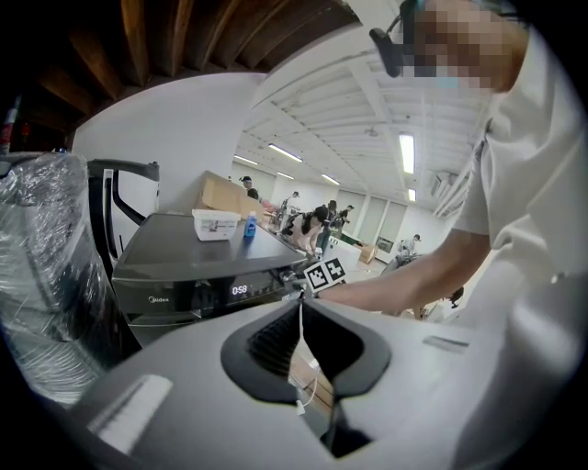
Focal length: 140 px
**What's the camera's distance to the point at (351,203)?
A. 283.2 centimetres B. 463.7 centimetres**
B.

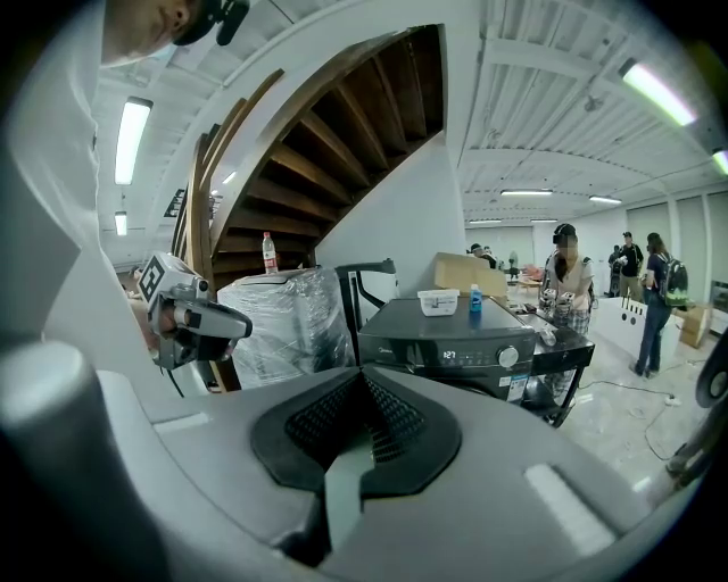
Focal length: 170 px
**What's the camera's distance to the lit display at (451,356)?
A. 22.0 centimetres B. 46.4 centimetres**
B.

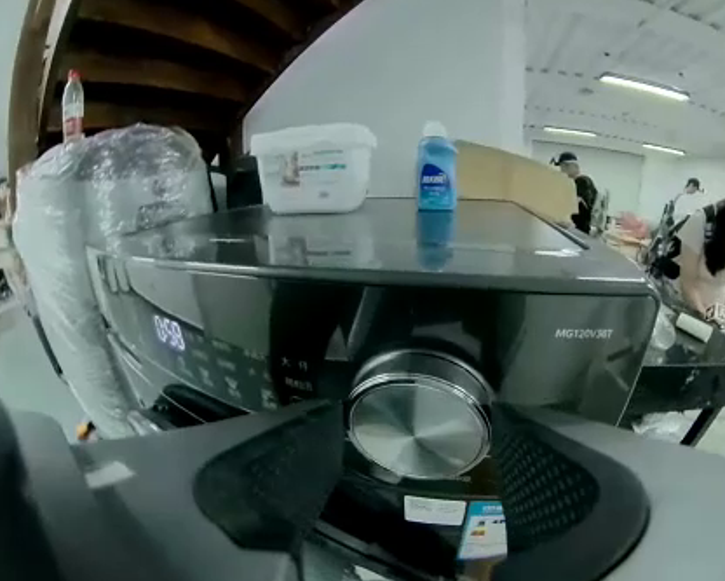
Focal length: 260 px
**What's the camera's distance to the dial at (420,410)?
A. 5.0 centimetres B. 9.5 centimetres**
B.

